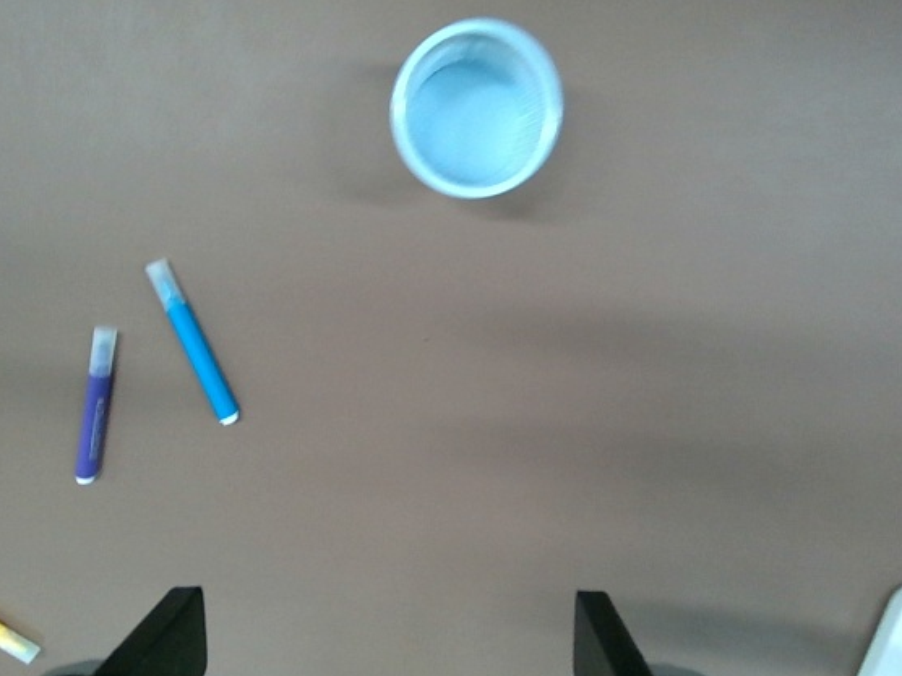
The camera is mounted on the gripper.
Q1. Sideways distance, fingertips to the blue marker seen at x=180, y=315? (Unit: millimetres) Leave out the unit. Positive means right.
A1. -177

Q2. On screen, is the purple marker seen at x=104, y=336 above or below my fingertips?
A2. above

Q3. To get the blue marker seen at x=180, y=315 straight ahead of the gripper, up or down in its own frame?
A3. up

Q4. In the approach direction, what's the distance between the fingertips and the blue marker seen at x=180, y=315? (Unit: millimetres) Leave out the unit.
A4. 311

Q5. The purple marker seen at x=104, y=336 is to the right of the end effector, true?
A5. no

